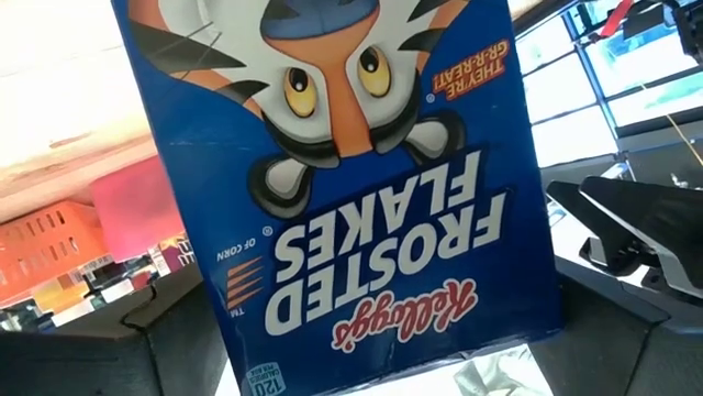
left-right and up-down from the tool axis to the blue box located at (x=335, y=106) (meters):
left: 0.013 / up: 0.048
